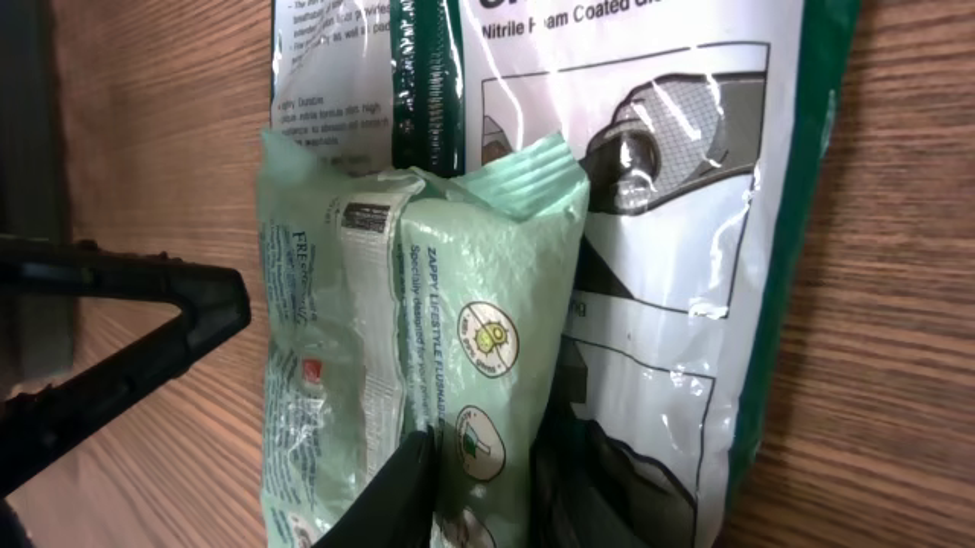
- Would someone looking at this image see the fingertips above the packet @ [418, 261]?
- No
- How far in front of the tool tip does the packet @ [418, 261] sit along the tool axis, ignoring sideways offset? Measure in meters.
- 0.006 meters
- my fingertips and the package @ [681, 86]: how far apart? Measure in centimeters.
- 7.2 centimeters
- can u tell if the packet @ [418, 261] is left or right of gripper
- Left
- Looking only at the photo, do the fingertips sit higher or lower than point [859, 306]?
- Lower
